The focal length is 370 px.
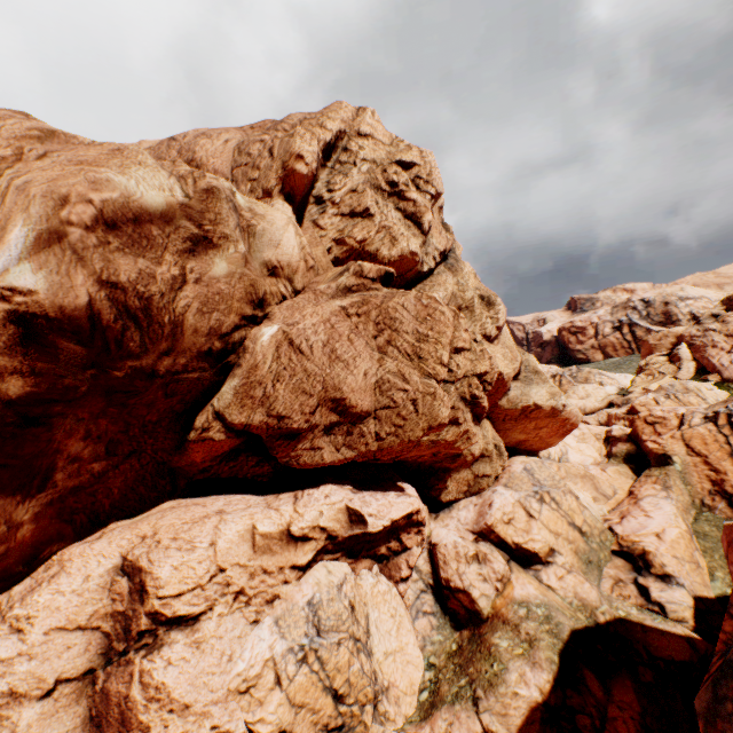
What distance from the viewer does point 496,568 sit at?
1869 centimetres

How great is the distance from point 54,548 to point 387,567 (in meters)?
14.1

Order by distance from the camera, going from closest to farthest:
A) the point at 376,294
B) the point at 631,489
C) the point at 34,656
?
1. the point at 34,656
2. the point at 376,294
3. the point at 631,489

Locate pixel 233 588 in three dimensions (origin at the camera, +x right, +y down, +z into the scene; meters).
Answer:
(-4.90, 8.13, 13.45)

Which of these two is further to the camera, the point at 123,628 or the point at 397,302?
the point at 397,302

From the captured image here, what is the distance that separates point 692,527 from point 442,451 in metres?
16.3

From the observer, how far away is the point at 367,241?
69.2ft

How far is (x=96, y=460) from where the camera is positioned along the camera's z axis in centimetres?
1260

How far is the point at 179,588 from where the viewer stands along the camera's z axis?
1209 centimetres

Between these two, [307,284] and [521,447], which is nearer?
[307,284]

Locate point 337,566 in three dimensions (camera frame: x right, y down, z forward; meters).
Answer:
(-1.31, 8.94, 16.39)

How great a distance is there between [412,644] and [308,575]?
690cm

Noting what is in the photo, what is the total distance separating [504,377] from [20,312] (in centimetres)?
2079

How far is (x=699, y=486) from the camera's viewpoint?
23766 mm

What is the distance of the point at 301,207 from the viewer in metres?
21.4

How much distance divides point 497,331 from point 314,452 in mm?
12818

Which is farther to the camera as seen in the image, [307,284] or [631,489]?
[631,489]

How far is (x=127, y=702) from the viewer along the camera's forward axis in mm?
10742

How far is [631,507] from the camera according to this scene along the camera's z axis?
23.6m

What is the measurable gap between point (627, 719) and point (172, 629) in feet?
52.1

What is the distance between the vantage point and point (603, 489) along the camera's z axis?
25.7m

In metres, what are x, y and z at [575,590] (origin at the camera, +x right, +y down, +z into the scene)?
(10.13, 10.85, 17.77)

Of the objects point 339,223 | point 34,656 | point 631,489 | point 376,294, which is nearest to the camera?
point 34,656
